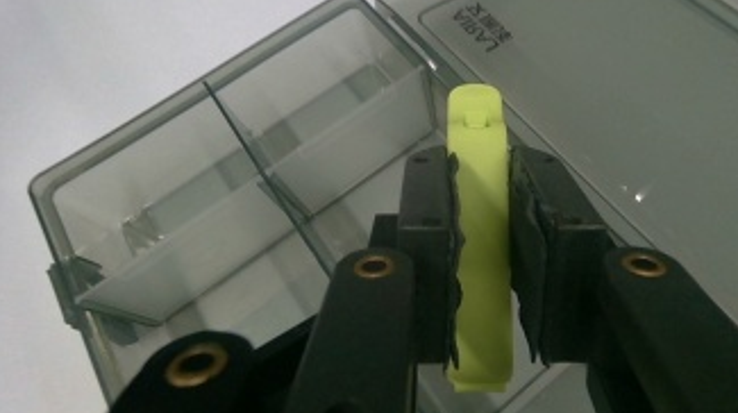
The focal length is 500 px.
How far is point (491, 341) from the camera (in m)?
0.088
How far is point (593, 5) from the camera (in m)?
0.219
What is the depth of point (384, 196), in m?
0.192
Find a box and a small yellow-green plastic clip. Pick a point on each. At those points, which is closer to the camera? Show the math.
Box: at (727, 128), depth ≈ 18.8 cm
Small yellow-green plastic clip: at (473, 125), depth ≈ 9.9 cm
Comparison: 9.9 < 18.8
Answer: small yellow-green plastic clip
